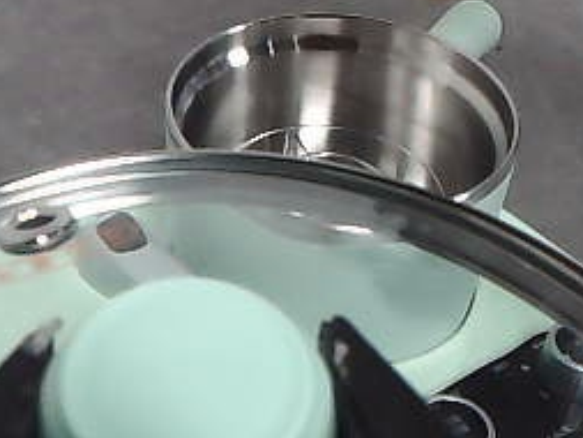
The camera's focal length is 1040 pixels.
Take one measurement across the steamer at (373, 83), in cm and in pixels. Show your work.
Actual span ≈ 14.9 cm
Opposite edges: (199, 47), (517, 113)
Span in pixels = sqrt((517 - 199)^2 + (113 - 47)^2) = 325 px
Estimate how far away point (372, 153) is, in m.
0.519
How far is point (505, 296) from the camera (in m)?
0.172
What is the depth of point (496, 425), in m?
0.427
